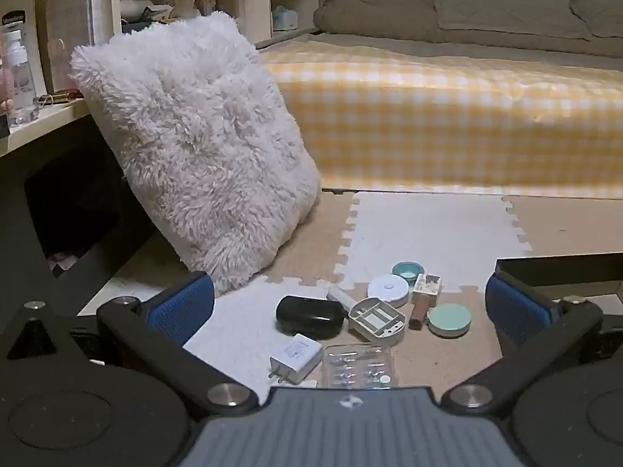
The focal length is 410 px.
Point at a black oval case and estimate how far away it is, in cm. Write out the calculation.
Position in the image: (311, 317)
Edge pixels: (275, 310), (343, 324)
Apparent span = sqrt((343 - 275)^2 + (324 - 310)^2) = 69 px
Actual span ≈ 7.9 cm
Distance from the camera = focal length * actual span / apparent span = 410 * 7.9 / 69 = 46.9 cm
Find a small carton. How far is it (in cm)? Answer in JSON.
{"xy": [428, 283], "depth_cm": 49.9}
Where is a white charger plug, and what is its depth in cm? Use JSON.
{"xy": [296, 356], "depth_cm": 38.9}
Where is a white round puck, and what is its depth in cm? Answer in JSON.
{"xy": [388, 287], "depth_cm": 50.4}
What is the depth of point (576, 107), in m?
0.657
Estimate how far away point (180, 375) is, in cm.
6.5
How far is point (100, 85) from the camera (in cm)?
39.9
